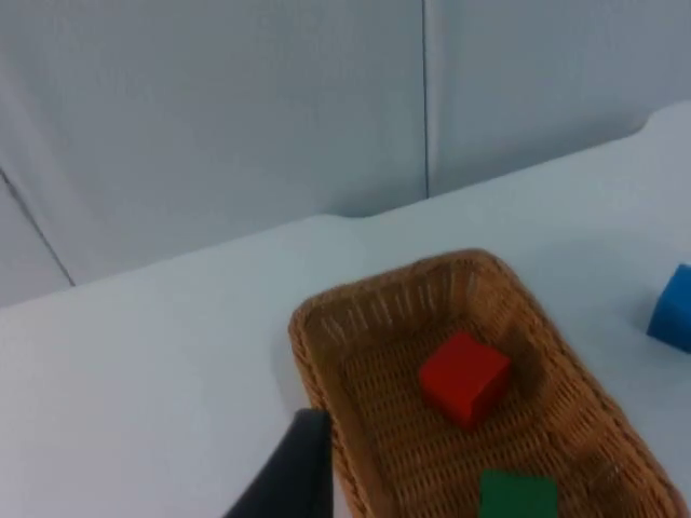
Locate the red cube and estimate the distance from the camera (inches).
x=465, y=379, 19.4 in
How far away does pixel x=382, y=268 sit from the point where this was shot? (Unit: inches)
26.1 in.
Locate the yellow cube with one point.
No yellow cube in view, so I can't say.
